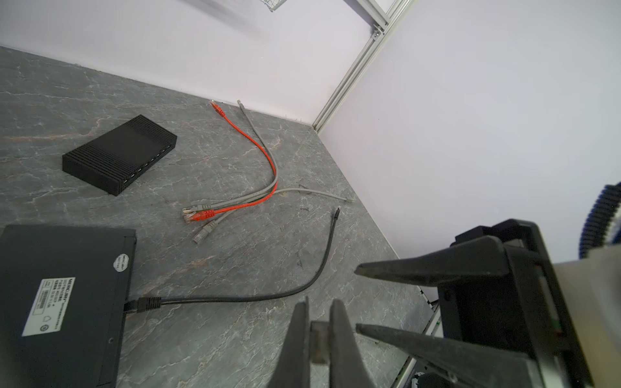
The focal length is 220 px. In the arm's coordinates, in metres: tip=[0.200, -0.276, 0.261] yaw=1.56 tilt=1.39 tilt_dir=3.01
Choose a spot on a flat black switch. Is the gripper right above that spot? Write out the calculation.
Flat black switch: pixel (60, 302)
Spot straight below the gripper: (312, 317)
Gap right in the image ≈ -0.132 m
Gap up in the image ≈ 0.059 m
Image right, in the arm's axes = (cos(yaw), sin(yaw)) = (cos(1.56), sin(1.56)) = (0.011, 1.000)
Image up, in the arm's axes = (-sin(yaw), cos(yaw)) = (-1.000, 0.011)
Move = gap right × image right + gap up × image up = -0.132 × (0.011, 1.000) + 0.059 × (-1.000, 0.011) = (-0.060, -0.131) m
Target = tip + move = (0.200, -0.276) + (-0.060, -0.131) = (0.140, -0.407) m
Distance to move = √((-0.060)² + (-0.131)²) = 0.144 m
Lined up (within 0.02 m)? 0.144 ≥ 0.02, so no
